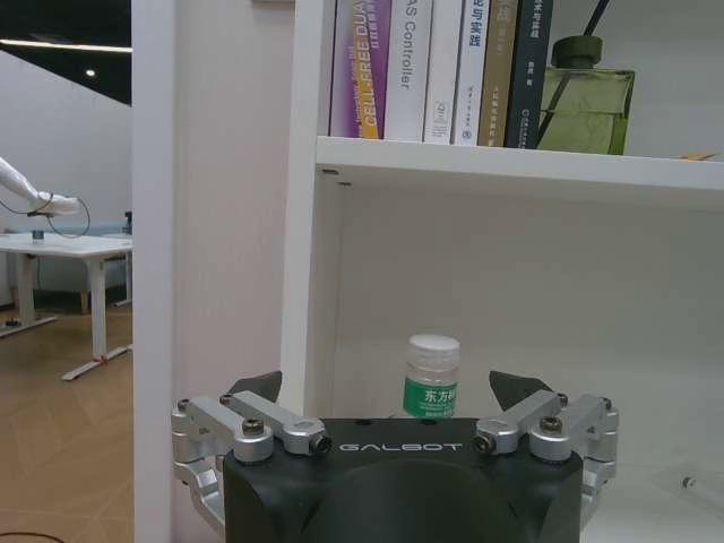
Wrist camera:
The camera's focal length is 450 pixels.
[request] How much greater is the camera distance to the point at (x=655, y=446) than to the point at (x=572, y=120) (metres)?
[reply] 0.168 meters
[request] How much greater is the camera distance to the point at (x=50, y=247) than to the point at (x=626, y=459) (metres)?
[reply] 1.960 meters
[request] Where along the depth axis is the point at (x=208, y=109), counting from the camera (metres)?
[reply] 0.531 meters
